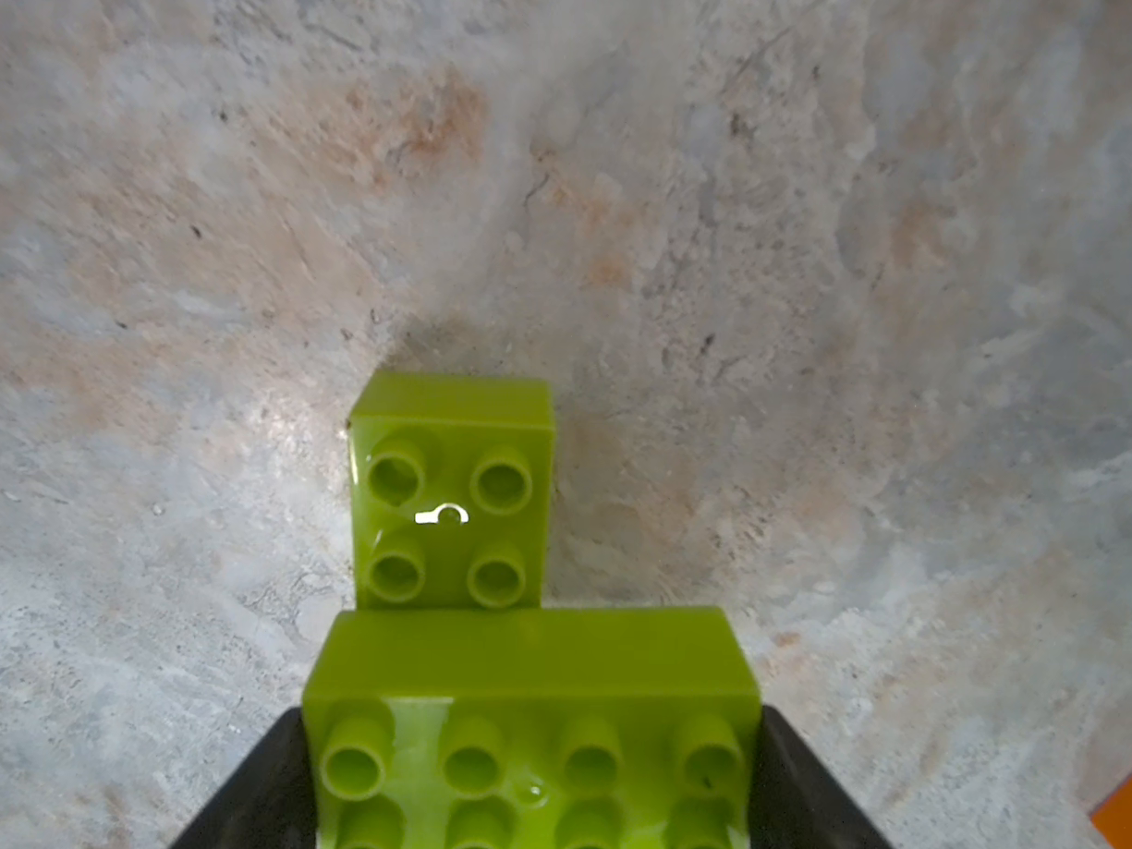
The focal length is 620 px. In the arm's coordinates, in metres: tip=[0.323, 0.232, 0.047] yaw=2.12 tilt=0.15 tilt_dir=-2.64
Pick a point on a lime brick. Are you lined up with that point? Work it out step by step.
Lime brick: at (527, 792)
Spot straight below the gripper: (525, 731)
Offset right in the picture ~ 0.001 m
Offset up in the picture ~ -0.002 m
Picture right, in the arm's axes = (cos(yaw), sin(yaw)) = (cos(2.12), sin(2.12)) = (-0.522, 0.853)
Picture up, in the arm's axes = (-sin(yaw), cos(yaw)) = (-0.853, -0.522)
Move = offset right * picture right + offset up * picture up = 0.001 * (-0.522, 0.853) + (-0.002) * (-0.853, -0.522) = (0.001, 0.002) m
Goal = tip + move = (0.323, 0.232) + (0.001, 0.002) = (0.324, 0.234) m
Distance to move = sqrt(0.001**2 + 0.002**2) = 0.002 m
Lined up (within 0.02 m)? 0.002 < 0.02, so yes
